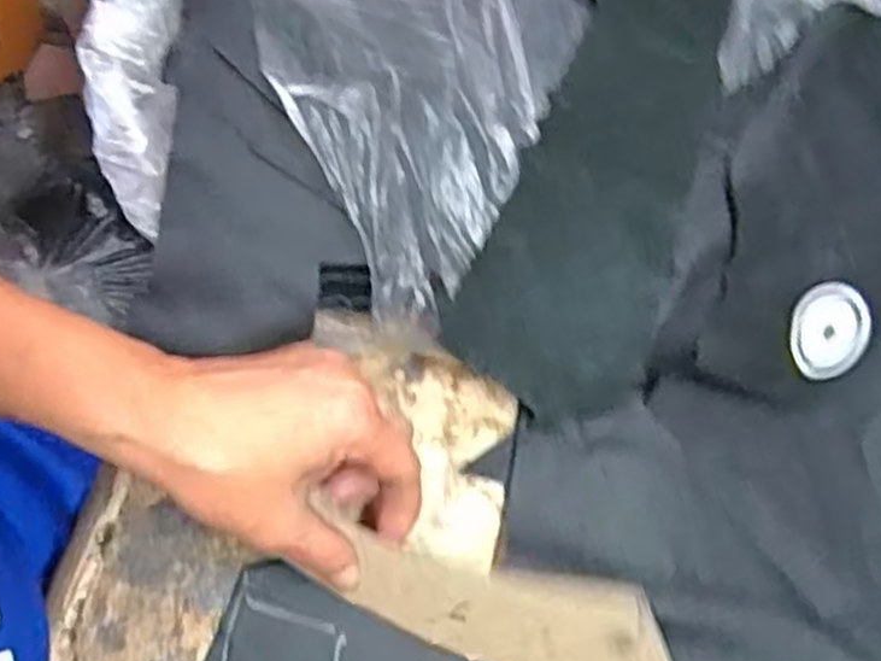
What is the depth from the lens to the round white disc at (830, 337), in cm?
40.8
